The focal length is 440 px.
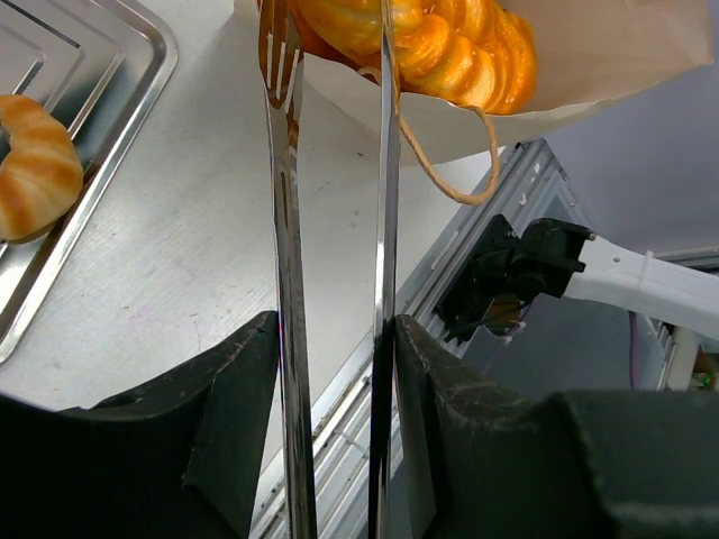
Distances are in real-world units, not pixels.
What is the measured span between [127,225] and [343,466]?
32.9cm

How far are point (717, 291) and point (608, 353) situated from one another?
1.305 feet

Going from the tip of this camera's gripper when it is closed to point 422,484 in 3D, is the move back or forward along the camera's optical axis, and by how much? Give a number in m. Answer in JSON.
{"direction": "back", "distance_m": 0.059}

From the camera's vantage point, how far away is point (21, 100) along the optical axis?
0.331 meters

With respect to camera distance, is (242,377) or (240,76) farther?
(240,76)

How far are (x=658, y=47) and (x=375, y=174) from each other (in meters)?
0.300

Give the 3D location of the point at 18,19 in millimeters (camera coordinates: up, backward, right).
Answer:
(208, -357, -272)

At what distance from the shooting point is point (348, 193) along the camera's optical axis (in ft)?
1.704

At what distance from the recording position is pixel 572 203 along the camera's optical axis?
78.0 centimetres

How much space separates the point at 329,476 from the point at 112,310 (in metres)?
0.275

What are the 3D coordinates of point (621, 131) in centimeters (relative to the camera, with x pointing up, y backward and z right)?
(21.5, -66.0, 41.0)

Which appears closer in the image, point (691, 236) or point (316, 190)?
point (316, 190)

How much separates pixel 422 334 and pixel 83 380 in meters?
0.340

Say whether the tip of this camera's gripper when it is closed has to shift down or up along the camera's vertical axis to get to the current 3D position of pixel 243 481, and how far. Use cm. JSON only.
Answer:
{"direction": "down", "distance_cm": 3.4}

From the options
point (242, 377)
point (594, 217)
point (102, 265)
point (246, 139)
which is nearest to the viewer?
point (242, 377)

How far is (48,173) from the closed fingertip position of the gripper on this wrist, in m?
0.294

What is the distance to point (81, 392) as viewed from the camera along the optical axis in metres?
0.353

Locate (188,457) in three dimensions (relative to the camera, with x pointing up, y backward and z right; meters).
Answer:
(-0.030, -0.072, -0.027)

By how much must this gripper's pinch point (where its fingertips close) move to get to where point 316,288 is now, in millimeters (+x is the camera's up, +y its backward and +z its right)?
(1, -332, -33)

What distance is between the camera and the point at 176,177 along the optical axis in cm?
41.4

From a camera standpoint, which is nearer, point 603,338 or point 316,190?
point 316,190

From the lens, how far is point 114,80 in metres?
0.391

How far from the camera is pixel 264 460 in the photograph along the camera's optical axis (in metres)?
0.431

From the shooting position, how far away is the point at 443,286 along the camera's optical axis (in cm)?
59.0

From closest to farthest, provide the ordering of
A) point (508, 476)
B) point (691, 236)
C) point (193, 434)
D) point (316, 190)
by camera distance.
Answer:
point (508, 476) → point (193, 434) → point (316, 190) → point (691, 236)

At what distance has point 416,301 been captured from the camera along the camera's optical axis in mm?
562

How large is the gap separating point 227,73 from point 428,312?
364 mm
